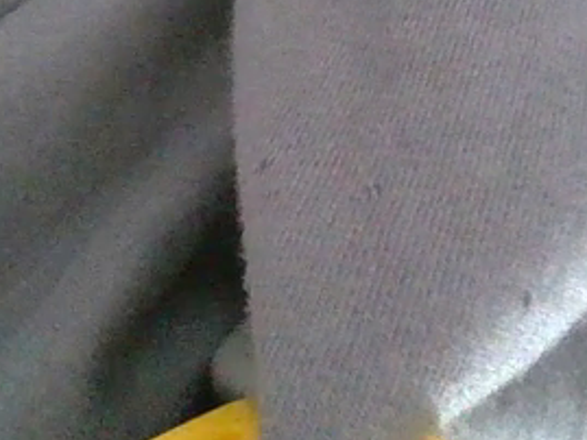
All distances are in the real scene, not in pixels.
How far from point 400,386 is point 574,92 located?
3.7 cm

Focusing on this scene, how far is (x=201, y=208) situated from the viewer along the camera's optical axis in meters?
0.115

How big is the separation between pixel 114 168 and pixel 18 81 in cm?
1.7

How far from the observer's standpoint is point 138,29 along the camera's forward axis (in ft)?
0.365

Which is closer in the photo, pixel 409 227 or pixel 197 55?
pixel 409 227

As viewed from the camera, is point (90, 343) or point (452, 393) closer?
point (452, 393)

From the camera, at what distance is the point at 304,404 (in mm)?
73

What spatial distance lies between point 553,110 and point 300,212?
0.094ft

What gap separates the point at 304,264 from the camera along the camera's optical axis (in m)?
0.078

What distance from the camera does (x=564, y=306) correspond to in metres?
0.085

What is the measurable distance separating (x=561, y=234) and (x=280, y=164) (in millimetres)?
28

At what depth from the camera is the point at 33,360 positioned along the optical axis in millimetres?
107

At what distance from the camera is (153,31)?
113 millimetres

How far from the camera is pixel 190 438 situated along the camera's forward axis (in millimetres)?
83

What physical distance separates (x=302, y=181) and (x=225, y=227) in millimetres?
40

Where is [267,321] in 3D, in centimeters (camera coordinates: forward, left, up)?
(7.6, 0.2, -0.9)

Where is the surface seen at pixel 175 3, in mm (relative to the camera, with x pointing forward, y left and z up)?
(114, 16, 30)

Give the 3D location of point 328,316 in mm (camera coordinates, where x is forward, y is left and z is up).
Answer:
(76, -3, -8)

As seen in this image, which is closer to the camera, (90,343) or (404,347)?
(404,347)

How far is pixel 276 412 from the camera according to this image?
7.3cm
